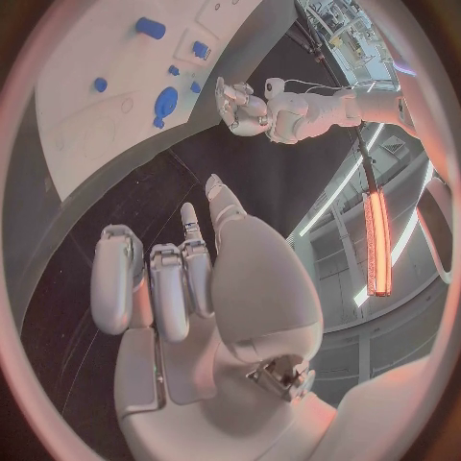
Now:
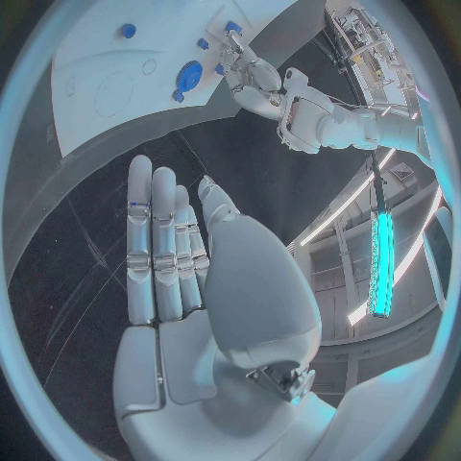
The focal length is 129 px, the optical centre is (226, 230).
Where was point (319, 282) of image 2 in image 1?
[323, 269]
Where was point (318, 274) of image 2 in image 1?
[321, 261]
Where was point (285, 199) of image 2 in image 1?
[278, 194]
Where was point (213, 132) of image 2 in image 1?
[200, 141]
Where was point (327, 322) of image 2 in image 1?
[335, 306]
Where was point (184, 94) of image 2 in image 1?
[164, 119]
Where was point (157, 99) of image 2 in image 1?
[140, 130]
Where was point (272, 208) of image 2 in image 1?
[266, 205]
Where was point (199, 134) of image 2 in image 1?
[187, 146]
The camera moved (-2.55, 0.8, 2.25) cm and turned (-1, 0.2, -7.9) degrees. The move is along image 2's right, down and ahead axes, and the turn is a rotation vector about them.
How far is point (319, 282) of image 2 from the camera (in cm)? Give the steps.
In image 1: (323, 269)
Lens distortion: too large to triangulate
Estimated depth ≈ 214.3 cm
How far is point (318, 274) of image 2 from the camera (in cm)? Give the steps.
In image 1: (321, 261)
Lens distortion: too large to triangulate
Estimated depth ≈ 220.8 cm
